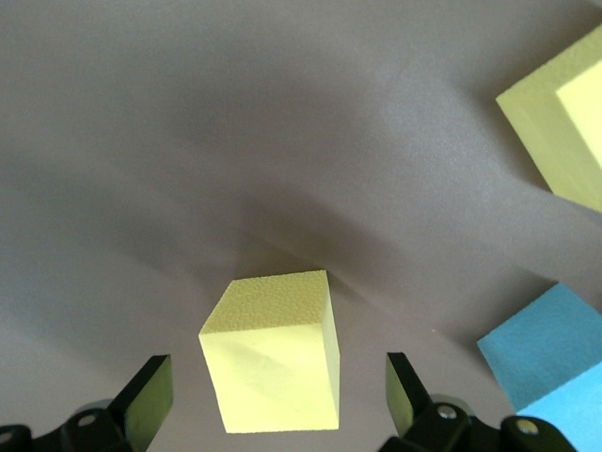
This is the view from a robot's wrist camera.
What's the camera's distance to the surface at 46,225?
23.7 centimeters

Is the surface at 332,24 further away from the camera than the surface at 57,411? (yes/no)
no

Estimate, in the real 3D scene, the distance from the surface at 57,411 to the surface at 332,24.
33.9 centimeters

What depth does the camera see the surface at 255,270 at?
22.8 centimeters

